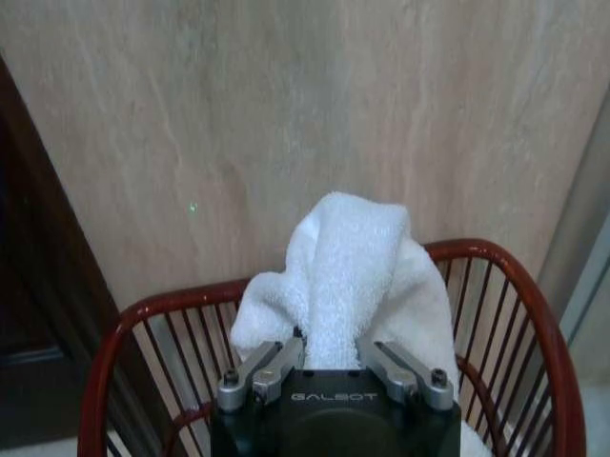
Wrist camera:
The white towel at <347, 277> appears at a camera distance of 184 mm.
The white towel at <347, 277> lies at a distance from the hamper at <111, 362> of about 235 mm.
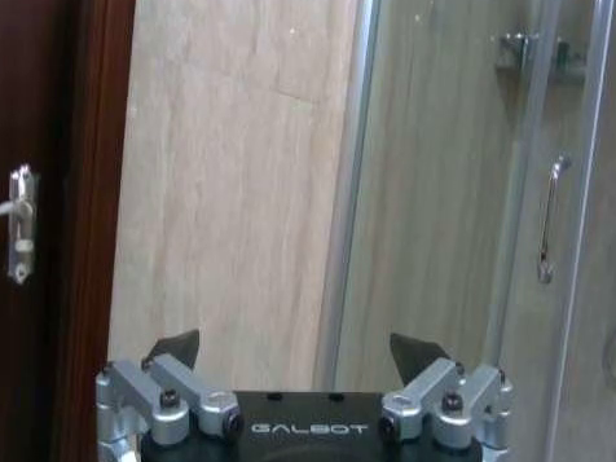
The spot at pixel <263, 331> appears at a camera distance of 905 mm.
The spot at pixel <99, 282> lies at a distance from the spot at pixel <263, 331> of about 361 mm.
